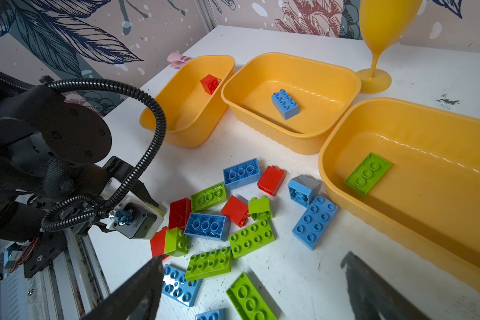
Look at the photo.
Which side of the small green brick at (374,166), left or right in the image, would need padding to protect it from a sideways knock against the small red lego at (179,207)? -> left
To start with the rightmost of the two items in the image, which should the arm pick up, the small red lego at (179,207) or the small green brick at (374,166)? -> the small green brick
